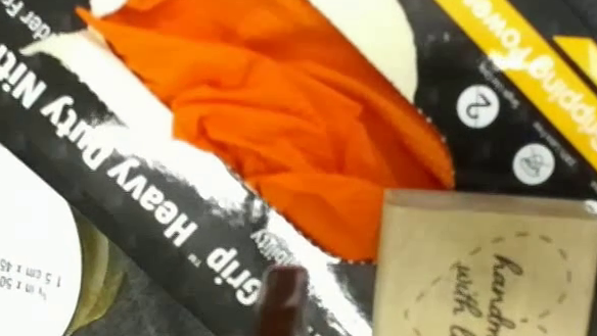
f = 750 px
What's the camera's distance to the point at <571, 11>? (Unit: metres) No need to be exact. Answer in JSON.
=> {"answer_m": 0.18}
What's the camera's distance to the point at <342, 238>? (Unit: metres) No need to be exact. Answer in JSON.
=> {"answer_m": 0.19}
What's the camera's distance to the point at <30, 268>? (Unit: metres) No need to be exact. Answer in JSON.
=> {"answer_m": 0.25}
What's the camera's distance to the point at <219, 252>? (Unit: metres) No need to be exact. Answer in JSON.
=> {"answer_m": 0.20}
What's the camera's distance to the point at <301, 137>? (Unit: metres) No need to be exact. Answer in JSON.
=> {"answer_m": 0.19}
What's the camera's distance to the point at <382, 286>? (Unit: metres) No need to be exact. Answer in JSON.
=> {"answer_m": 0.18}
